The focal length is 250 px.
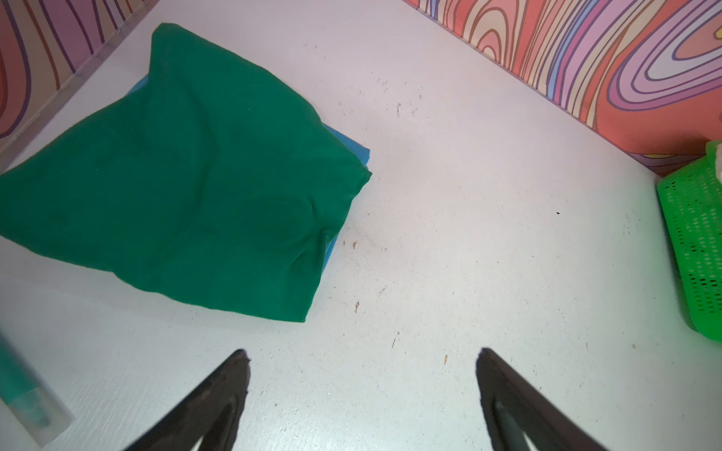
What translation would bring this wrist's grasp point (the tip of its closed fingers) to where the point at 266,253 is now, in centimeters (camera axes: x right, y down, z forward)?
(-8.3, -2.5, 12.5)

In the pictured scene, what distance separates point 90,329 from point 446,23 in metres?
0.64

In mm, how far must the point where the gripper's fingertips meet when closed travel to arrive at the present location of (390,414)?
216

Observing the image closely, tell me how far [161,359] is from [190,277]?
7.6 centimetres

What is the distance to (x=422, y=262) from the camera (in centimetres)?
31.7

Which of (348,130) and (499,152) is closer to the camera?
(348,130)

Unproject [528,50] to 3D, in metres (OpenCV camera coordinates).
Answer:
(0.312, -0.301, 0.477)

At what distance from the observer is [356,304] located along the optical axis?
0.28 meters

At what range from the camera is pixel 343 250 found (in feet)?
0.94

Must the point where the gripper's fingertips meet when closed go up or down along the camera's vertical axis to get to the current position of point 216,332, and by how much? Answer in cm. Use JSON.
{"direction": "down", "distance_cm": 4.3}

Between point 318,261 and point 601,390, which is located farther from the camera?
point 601,390

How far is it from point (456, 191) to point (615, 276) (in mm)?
331

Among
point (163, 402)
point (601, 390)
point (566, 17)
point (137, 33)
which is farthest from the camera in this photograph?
point (566, 17)

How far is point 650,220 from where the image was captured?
1.683 ft

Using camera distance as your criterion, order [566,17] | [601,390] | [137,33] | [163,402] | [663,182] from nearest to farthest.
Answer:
[163,402] → [137,33] → [601,390] → [566,17] → [663,182]

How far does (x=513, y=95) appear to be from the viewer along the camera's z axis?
467mm

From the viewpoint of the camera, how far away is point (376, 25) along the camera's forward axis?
39.8 cm

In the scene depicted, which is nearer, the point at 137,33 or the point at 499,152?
the point at 137,33

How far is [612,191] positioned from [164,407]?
0.74 m

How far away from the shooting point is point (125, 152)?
0.640 feet

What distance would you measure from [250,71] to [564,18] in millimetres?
518

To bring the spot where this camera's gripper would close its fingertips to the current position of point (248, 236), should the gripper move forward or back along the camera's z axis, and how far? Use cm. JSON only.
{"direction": "forward", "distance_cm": 12.4}

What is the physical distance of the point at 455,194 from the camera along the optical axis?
36.3 cm

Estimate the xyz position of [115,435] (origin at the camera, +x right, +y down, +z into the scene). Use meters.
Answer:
(-0.190, 0.153, 0.194)

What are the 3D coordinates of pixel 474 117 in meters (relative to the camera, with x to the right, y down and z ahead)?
(0.184, -0.160, 0.417)

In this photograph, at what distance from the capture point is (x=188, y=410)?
2.56 inches

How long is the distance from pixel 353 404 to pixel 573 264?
0.40m
